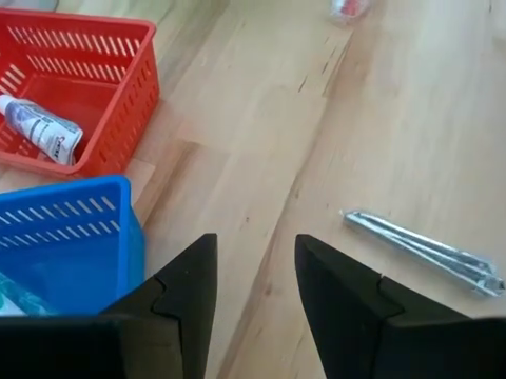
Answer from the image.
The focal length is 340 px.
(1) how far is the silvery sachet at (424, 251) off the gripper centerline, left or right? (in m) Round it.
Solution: 0.09 metres right
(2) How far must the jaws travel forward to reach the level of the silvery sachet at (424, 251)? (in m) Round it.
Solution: 0.06 metres
